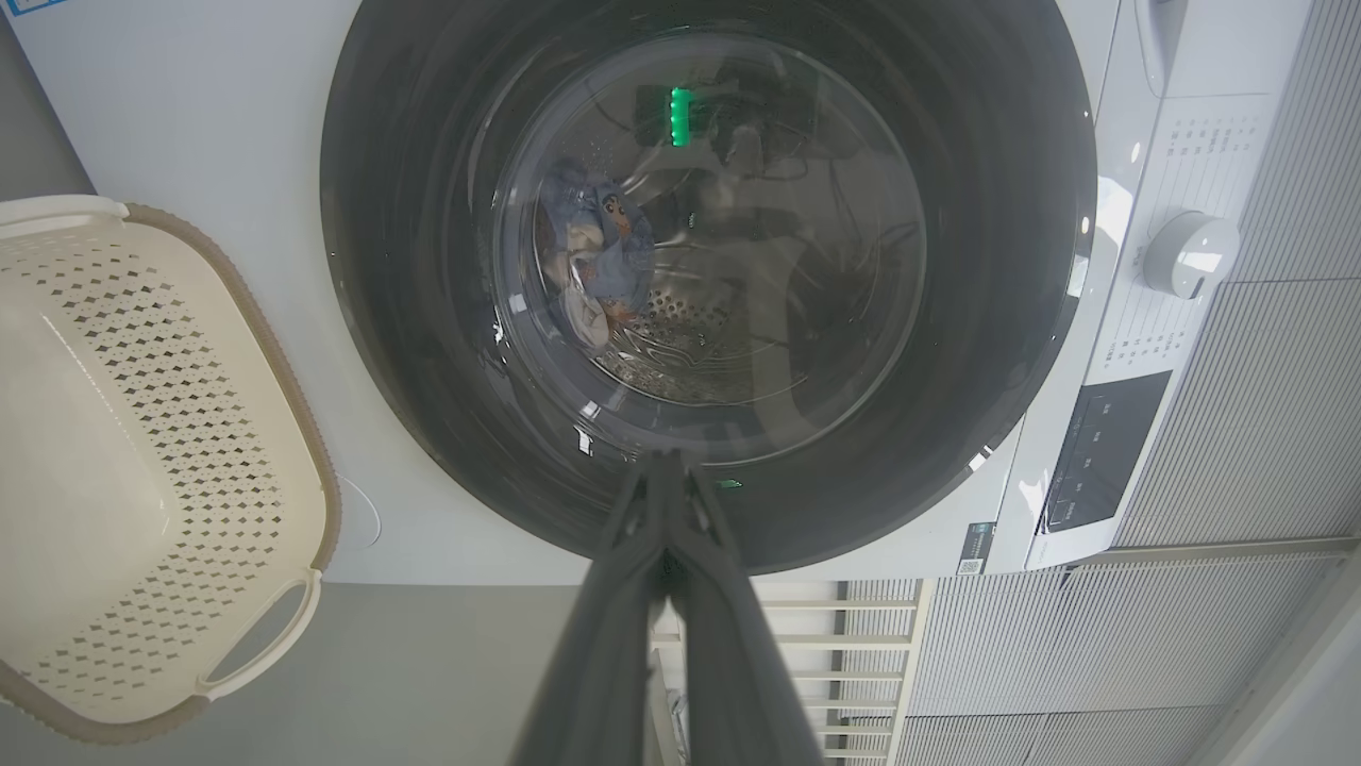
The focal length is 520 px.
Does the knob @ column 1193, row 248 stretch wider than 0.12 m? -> no
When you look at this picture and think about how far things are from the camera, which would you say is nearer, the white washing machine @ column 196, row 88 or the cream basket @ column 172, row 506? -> the white washing machine
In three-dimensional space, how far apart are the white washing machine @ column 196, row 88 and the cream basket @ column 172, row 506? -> 0.327 m
